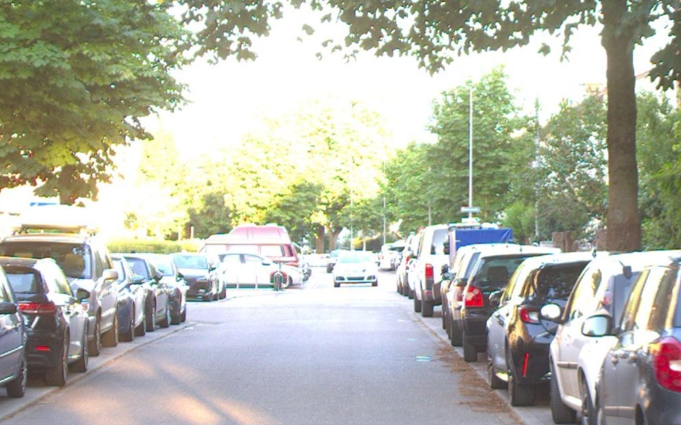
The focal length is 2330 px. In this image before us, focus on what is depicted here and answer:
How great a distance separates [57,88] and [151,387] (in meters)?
8.78

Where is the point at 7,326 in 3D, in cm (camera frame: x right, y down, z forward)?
(-317, 108, 2225)

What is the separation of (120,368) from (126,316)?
10.3 feet

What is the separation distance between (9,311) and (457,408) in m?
4.44

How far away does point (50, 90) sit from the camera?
3406 cm

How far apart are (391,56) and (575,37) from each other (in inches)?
198

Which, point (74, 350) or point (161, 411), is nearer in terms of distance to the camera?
point (161, 411)

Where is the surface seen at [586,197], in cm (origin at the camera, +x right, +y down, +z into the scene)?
(574, -34, 5431)

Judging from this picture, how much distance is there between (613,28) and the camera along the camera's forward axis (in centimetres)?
2587

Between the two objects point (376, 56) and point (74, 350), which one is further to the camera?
point (376, 56)

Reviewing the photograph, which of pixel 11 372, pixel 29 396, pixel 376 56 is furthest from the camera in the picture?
pixel 376 56

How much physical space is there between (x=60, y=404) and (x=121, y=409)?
134cm

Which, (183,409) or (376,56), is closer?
(183,409)

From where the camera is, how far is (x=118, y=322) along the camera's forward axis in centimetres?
3274

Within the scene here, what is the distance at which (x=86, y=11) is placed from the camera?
33386 mm

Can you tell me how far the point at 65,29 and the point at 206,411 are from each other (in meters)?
12.0

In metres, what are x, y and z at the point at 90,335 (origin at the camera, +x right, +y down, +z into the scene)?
(-2.87, 1.41, 26.82)

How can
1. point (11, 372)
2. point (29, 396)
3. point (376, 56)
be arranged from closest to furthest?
point (11, 372), point (29, 396), point (376, 56)

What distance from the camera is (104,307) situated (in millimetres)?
32215

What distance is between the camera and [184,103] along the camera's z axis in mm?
46821

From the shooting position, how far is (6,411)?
888 inches

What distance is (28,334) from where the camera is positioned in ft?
75.7

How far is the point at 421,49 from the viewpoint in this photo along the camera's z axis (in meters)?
29.3
